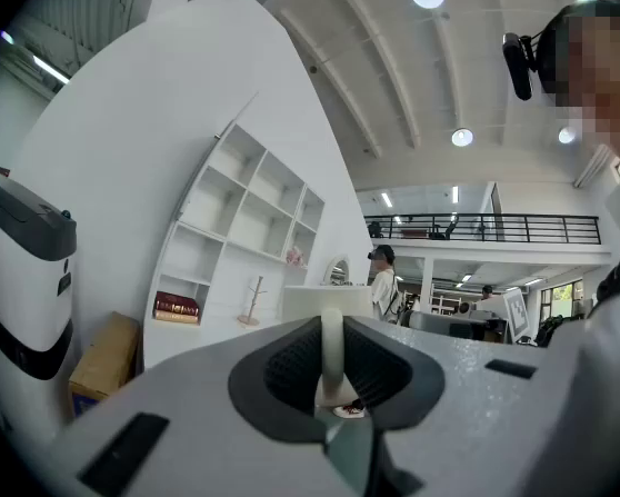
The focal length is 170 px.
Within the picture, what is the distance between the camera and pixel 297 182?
128.9 cm

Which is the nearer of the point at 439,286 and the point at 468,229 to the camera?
the point at 468,229

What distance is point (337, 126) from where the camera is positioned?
426.6 centimetres

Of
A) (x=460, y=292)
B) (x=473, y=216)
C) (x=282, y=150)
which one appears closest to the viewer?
(x=282, y=150)

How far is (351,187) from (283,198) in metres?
1.356

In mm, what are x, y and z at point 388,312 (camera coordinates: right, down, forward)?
(695, 593, 1371)

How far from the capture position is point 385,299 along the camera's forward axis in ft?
4.595

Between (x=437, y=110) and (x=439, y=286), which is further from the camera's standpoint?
(x=439, y=286)

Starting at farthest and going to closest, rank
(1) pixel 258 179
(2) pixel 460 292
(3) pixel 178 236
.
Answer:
(2) pixel 460 292, (1) pixel 258 179, (3) pixel 178 236

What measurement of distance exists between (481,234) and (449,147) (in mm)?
2740

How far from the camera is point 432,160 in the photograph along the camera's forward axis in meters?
3.791

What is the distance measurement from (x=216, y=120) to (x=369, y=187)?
4875 millimetres

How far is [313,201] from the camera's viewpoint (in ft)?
4.883

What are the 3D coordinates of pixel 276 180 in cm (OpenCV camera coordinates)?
(-29.0, -56.2, 133.0)

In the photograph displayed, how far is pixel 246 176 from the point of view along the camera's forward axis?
3.374 feet

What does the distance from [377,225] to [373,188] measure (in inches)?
46.62

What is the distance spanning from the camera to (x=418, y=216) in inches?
166.15

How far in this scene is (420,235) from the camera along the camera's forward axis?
13.713 ft

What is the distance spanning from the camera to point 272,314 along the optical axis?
1.424 meters

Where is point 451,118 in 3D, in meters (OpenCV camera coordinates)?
(3.663, -3.418, 2.753)

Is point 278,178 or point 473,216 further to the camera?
point 473,216

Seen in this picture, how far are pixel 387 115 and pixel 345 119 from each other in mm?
1209

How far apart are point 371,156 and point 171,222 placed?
5893 mm
